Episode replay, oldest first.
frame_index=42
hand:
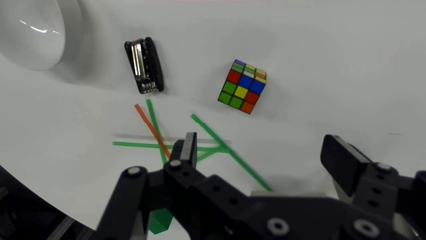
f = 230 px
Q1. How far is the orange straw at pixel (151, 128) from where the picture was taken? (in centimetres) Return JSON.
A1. {"estimate_cm": 43.9}

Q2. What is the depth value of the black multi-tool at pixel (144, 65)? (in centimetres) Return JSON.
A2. {"estimate_cm": 36.6}

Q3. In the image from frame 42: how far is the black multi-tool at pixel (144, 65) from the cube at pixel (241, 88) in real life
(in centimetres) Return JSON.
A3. {"estimate_cm": 16.2}

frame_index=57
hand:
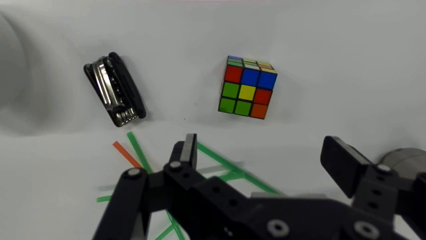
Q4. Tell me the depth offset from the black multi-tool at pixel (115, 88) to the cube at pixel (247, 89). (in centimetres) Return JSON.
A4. {"estimate_cm": -3.9}

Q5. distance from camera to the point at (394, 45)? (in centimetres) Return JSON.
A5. {"estimate_cm": 26.1}

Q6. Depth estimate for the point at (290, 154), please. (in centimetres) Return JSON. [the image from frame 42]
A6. {"estimate_cm": 41.9}

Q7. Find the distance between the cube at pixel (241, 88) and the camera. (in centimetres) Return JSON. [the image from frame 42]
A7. {"estimate_cm": 32.3}

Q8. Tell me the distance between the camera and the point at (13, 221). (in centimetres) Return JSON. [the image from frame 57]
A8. {"estimate_cm": 43.6}

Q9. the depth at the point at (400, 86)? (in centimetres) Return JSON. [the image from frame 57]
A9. {"estimate_cm": 28.0}

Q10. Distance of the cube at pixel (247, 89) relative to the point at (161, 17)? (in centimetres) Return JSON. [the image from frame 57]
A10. {"estimate_cm": 13.3}

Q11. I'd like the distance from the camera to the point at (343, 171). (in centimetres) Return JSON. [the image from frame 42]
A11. {"estimate_cm": 13.5}

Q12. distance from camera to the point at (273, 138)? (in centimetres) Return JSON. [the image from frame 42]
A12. {"estimate_cm": 41.1}

